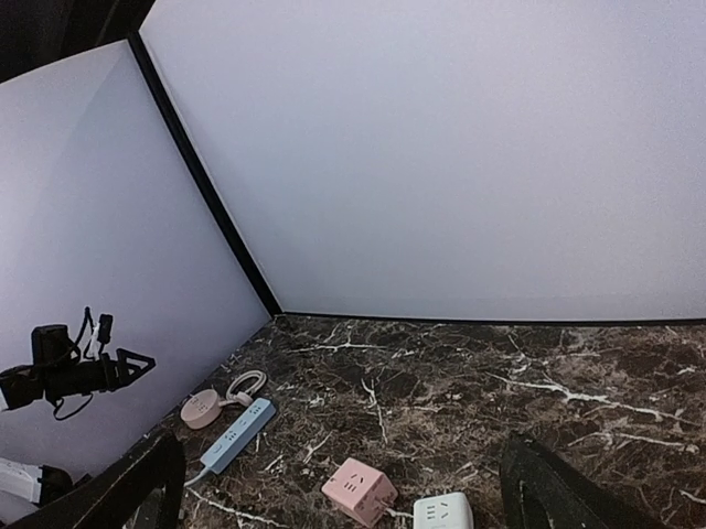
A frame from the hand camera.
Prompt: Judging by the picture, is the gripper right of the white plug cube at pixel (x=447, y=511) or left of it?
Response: left

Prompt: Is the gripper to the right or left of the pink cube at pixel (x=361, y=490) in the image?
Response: left

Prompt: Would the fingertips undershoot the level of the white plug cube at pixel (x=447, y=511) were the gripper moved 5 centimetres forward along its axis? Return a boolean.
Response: True

